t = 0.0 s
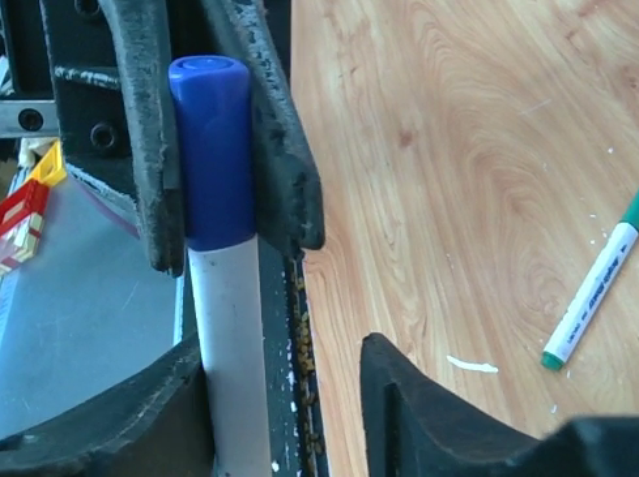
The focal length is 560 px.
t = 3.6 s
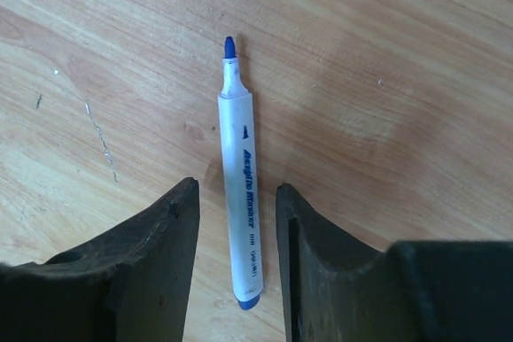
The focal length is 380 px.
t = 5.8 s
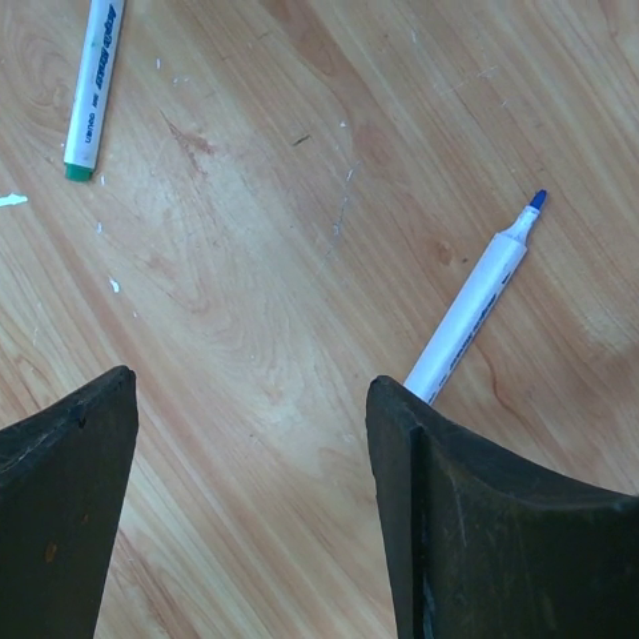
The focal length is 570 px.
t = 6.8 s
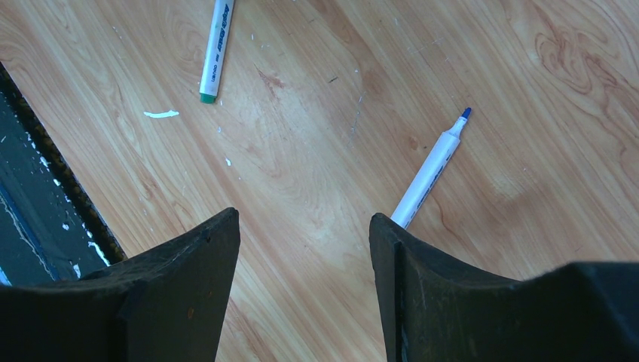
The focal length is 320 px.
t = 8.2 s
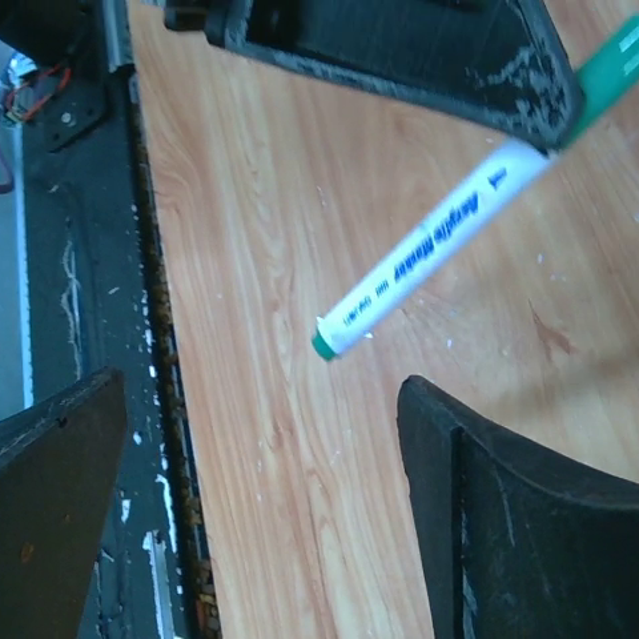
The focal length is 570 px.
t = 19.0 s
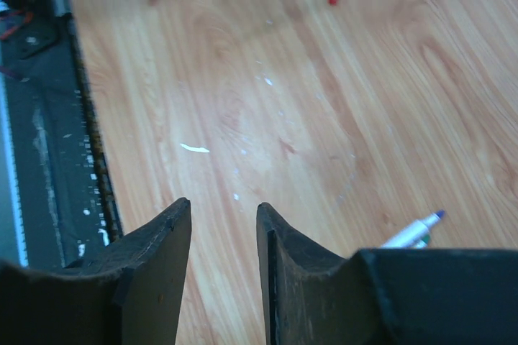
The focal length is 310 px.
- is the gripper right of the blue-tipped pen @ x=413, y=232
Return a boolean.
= false
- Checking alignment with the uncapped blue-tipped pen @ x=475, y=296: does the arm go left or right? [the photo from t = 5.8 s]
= right
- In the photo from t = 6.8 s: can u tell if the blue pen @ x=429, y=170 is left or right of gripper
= right
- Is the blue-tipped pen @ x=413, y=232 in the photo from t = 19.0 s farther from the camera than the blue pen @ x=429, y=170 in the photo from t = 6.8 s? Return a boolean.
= true
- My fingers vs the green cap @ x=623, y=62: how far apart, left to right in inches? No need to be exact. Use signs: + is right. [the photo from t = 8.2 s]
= 3
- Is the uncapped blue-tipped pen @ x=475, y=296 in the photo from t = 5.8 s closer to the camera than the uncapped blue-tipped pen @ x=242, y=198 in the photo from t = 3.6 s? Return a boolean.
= false
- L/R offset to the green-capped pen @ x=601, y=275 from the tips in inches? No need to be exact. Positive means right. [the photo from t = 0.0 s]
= 7
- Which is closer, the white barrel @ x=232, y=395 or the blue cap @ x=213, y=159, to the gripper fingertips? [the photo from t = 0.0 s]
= white barrel
